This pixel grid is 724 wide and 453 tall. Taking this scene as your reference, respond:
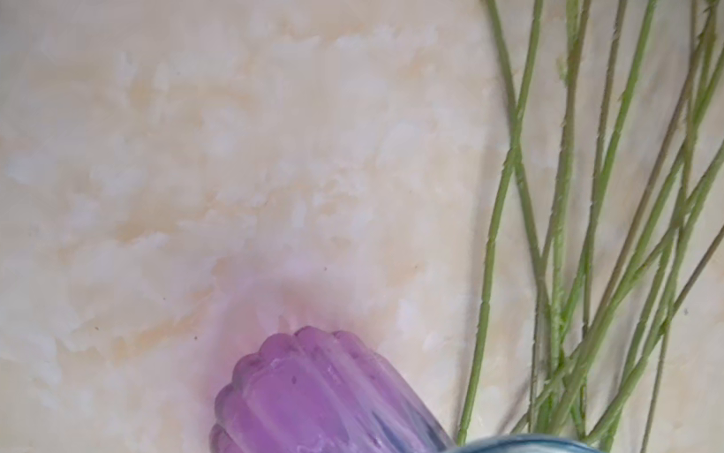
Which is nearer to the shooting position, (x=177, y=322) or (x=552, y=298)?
(x=177, y=322)

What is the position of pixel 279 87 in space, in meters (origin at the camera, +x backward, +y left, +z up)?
(-0.333, 0.044, 0.066)

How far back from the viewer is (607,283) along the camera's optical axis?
39.2 centimetres

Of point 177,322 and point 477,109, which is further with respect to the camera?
point 477,109

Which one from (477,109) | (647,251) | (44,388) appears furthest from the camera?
(647,251)

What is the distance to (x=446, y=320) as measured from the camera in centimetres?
35.6

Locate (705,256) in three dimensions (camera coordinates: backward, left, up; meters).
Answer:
(-0.415, -0.241, -0.022)

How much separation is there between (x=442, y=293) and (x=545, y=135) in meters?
0.115

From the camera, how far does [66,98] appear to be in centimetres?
30.2

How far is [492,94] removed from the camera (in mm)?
372

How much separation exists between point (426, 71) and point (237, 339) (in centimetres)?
17.8

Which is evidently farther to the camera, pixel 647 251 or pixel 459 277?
pixel 647 251

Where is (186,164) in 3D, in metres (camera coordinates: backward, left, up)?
(-0.317, 0.090, 0.027)

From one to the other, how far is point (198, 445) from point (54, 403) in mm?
73

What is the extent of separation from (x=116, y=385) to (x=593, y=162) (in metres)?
0.308

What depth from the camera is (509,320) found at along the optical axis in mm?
368

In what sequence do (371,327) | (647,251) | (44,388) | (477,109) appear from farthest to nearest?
1. (647,251)
2. (477,109)
3. (371,327)
4. (44,388)

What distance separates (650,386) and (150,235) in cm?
33.9

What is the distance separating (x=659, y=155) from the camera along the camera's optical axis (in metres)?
0.406

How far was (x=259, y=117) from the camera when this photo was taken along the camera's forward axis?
32.9 cm

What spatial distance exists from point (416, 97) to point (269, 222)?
109mm

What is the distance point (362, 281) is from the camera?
1.119ft

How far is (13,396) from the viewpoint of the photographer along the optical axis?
285mm
